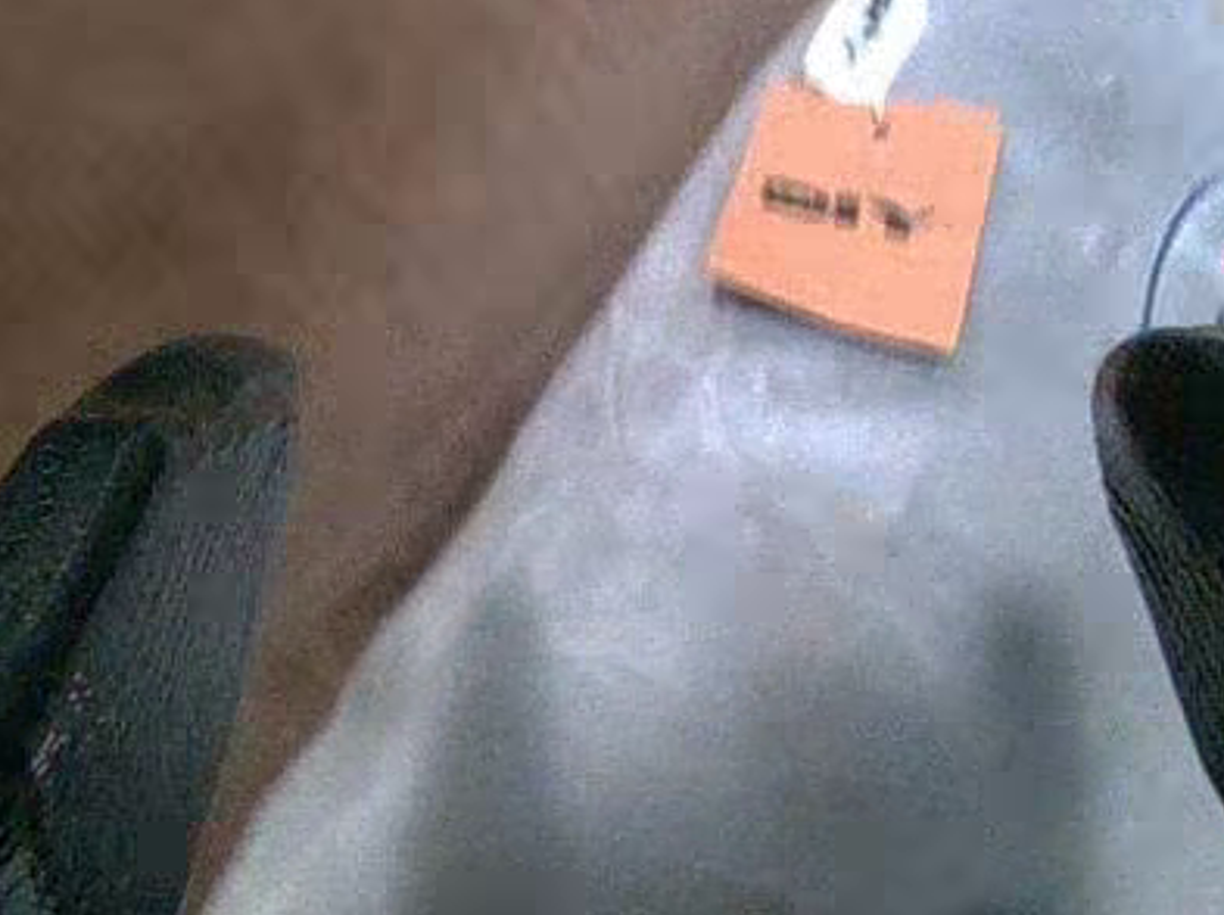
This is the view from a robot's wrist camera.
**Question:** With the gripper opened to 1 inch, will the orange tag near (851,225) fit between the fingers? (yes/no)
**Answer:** no

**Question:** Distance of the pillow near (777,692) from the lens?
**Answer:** 16.9 centimeters, roughly.

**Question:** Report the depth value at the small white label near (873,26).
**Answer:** I'd say 22.5 centimeters.

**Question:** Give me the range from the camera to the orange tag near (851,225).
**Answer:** It's roughly 20.4 centimeters from the lens.

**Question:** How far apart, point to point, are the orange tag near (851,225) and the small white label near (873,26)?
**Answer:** Close to 4.2 centimeters.

